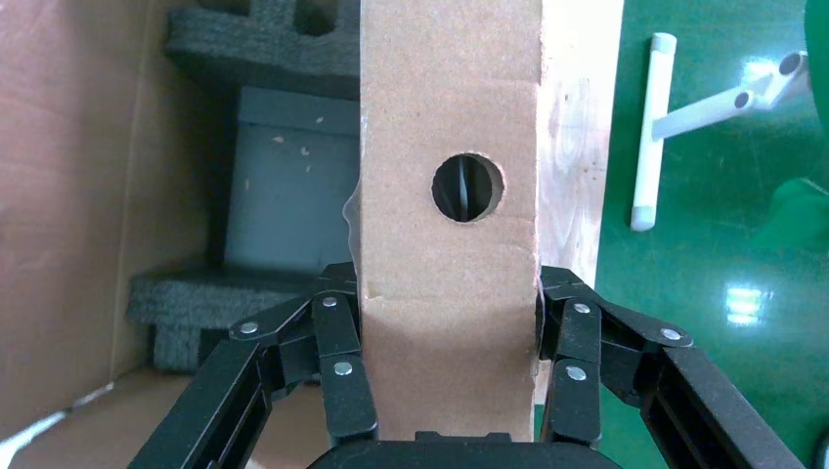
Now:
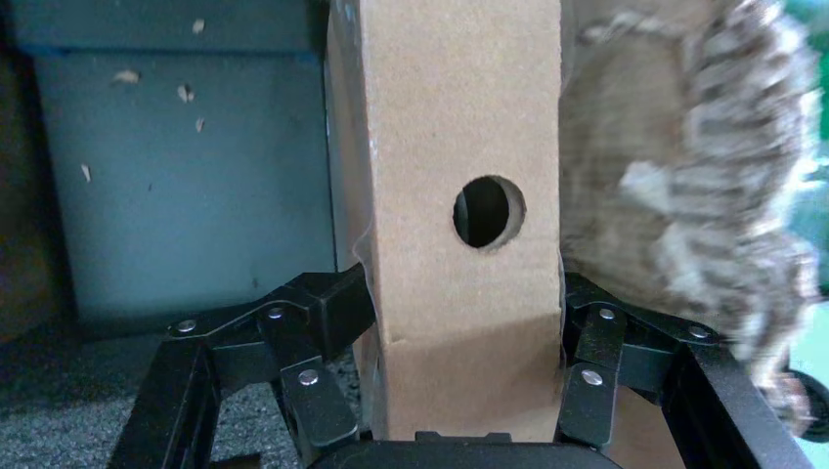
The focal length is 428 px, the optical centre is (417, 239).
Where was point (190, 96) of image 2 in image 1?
[307, 152]
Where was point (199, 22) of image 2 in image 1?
[321, 118]
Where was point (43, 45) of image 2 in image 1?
[245, 121]
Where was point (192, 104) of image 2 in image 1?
[307, 157]
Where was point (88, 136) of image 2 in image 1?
[252, 167]
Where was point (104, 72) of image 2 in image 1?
[267, 136]
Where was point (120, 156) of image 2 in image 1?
[265, 179]
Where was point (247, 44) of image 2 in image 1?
[342, 129]
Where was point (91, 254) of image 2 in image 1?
[238, 229]
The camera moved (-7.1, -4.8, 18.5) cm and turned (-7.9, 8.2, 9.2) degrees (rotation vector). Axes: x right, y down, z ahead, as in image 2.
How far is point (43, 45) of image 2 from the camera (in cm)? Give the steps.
In image 1: (245, 121)
Lens distortion: small
With the camera's turn undone = (245, 121) rotated by (7.9, -8.2, -9.2) degrees = (134, 81)
Disparity in x = 134 - 43 = 91 px
Pixels from centre = 134 - 417 = -283 px
Depth = (focal length × move right - pixels from centre × move ahead) / disparity = (428 × (-7.1) - (-283) × 18.5) / 91 = (-3038.8 - (-5235.5)) / 91 = 2196.7 / 91 = 24.1 cm
